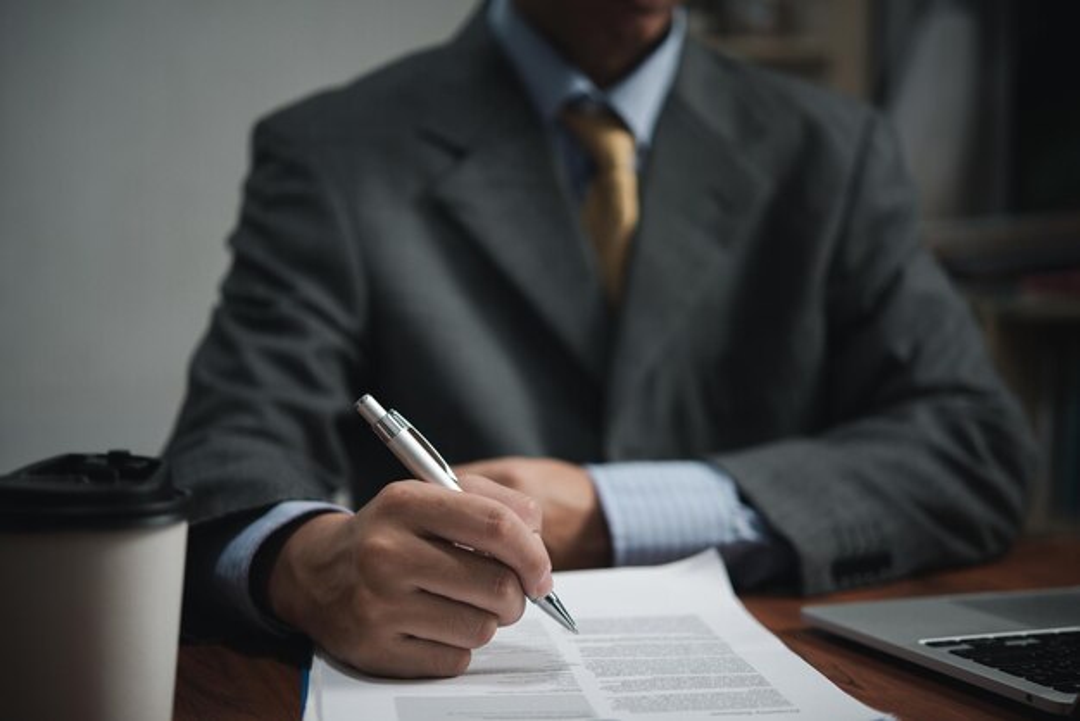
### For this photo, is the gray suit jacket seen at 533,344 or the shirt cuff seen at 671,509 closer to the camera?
The shirt cuff is nearer the lens.

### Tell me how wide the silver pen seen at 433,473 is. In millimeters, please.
I'd estimate 12 millimeters.

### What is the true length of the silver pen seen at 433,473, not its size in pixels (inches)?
About 5.6 inches, I think.

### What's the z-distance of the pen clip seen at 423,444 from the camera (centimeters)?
Roughly 73.2 centimeters from the viewpoint.

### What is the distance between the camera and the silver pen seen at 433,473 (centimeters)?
About 72.8 centimeters.

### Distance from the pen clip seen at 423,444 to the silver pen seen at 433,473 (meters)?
0.014 meters or so.

